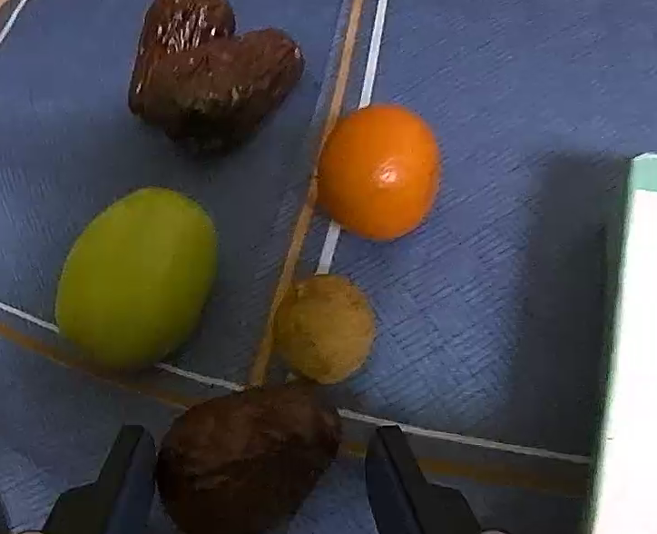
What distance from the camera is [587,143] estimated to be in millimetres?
157

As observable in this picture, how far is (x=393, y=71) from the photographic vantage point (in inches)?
7.15

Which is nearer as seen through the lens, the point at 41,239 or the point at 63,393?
the point at 63,393

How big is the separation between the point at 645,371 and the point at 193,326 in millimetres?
119

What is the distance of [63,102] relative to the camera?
0.21 meters

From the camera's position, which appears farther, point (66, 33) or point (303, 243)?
point (66, 33)

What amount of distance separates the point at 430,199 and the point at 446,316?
0.100ft

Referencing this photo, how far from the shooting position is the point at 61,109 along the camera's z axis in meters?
0.20

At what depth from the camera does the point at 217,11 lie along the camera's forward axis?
18.5 cm

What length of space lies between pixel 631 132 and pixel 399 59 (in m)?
0.08

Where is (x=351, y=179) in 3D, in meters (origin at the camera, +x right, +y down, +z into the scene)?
(0.006, -0.021, 0.135)

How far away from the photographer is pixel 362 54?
187 millimetres

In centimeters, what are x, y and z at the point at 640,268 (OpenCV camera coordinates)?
(8.7, -0.1, 13.7)

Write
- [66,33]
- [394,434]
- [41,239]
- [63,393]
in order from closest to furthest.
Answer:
[394,434]
[63,393]
[41,239]
[66,33]

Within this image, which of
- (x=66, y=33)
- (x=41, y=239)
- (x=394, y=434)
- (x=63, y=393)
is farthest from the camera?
(x=66, y=33)

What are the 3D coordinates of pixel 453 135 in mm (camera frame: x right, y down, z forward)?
(39, -40, 166)

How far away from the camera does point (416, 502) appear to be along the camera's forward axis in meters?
0.09

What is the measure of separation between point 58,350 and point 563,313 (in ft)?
0.48

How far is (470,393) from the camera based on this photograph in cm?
13.3

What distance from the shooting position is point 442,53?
7.14 inches

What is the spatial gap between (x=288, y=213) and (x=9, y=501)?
12.2 cm

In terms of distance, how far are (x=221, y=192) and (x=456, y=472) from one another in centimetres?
10.8

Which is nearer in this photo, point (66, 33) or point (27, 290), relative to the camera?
point (27, 290)
